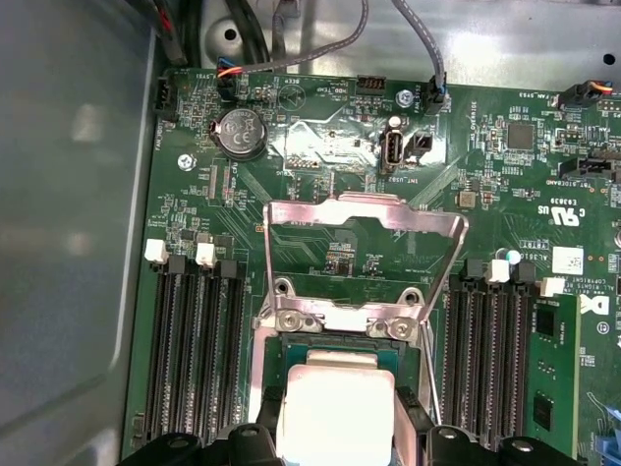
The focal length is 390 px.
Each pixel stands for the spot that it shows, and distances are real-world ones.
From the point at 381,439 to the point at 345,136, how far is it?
123mm

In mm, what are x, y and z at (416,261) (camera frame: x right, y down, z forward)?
(45, 12, 168)

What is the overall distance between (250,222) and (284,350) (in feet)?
0.184

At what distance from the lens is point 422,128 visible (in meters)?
0.172

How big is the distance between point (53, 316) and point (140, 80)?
10.1cm

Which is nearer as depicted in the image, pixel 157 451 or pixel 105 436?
pixel 157 451

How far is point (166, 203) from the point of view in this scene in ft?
0.563

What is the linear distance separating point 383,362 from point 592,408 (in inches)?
3.60

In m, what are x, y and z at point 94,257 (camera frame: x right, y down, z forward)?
(-0.079, 0.009, 0.141)

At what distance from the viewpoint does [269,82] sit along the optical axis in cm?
17.5

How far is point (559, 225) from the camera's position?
168 mm

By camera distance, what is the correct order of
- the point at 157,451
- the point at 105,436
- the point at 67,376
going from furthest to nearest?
1. the point at 105,436
2. the point at 67,376
3. the point at 157,451

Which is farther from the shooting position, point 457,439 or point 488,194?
point 488,194

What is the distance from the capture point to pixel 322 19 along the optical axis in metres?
0.192

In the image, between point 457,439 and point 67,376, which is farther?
point 67,376

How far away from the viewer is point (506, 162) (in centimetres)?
17.0

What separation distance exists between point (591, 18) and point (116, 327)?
0.261 m

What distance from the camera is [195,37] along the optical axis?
193mm

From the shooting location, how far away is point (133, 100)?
0.160 metres

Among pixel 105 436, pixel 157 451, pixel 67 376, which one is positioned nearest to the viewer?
pixel 157 451

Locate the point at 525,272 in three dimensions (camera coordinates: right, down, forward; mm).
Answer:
(82, 15, 148)

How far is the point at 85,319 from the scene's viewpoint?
13.8 centimetres

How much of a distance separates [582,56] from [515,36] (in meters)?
0.033
